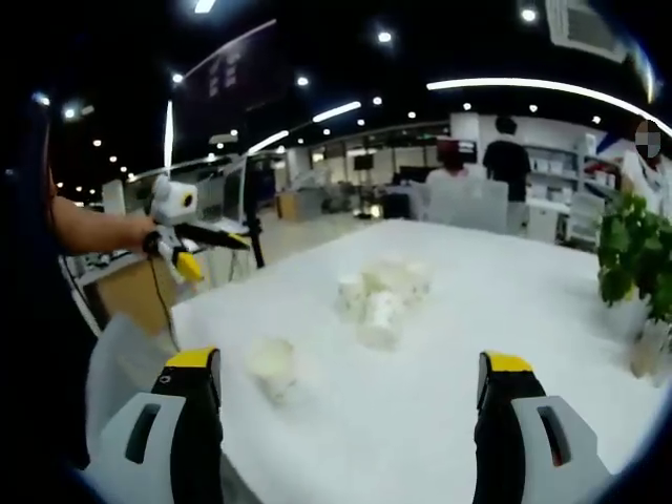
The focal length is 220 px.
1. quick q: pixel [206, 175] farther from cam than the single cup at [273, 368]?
Yes.
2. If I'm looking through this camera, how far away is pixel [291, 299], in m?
0.54
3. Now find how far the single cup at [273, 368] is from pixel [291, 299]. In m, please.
0.31
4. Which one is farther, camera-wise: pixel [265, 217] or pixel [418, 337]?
pixel [265, 217]
